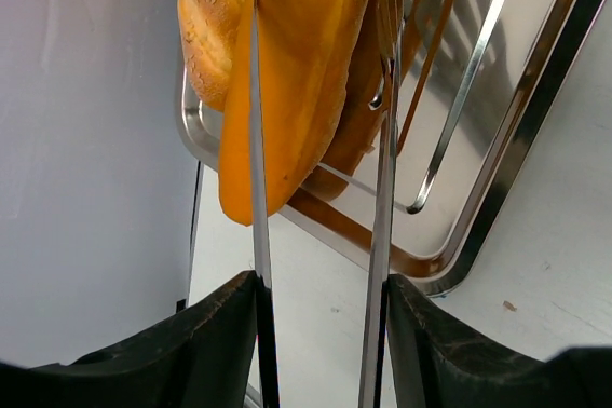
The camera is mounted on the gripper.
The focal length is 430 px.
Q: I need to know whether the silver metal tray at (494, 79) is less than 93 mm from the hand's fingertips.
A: Nope
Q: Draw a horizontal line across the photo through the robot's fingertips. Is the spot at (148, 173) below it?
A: Nope
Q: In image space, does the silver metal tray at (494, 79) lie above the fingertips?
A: Yep
